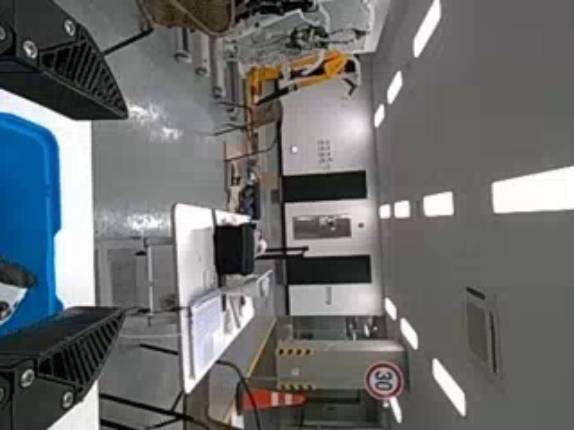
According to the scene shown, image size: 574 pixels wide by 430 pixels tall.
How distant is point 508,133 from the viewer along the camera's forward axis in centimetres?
326.6

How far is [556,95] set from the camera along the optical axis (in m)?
2.628

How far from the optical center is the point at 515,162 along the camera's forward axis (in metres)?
3.188

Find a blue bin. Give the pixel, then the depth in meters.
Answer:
(51, 180), 0.437 meters

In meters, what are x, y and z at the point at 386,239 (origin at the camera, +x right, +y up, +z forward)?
(2.189, -0.538, 8.771)

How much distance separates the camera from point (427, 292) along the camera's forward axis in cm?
578.4

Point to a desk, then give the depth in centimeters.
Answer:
(191, 235), 131.4 centimeters

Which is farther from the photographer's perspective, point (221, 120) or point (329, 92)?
point (329, 92)

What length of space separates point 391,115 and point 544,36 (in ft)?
15.832

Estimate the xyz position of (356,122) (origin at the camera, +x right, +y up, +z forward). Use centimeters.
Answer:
(154.6, 209.6, 889.3)

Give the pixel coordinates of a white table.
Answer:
(76, 180)

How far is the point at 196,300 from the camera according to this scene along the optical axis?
1.311 m

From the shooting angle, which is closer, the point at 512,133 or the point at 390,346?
the point at 512,133

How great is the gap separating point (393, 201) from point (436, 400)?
143.70 inches

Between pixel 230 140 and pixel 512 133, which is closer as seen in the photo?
pixel 512 133

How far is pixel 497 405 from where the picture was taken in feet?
12.314

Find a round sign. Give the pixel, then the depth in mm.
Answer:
[382, 380], 4978 mm

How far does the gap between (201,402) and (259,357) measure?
4.691 meters

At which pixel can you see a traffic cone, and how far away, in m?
[271,398], 4.830 m

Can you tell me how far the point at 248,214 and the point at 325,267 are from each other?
13.851ft

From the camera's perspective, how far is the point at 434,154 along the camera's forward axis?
5.133 m

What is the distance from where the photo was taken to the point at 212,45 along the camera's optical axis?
4.301m
